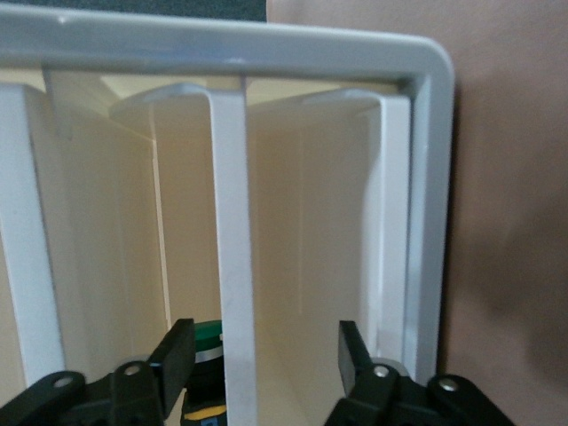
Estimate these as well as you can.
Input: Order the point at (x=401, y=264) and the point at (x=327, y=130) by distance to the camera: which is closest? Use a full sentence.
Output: In the comparison between the point at (x=401, y=264) and the point at (x=327, y=130), the closer to the camera is the point at (x=401, y=264).
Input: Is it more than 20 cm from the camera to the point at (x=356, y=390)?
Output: No.
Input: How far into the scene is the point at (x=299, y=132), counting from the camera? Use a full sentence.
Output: The point at (x=299, y=132) appears at a camera distance of 26.2 cm.
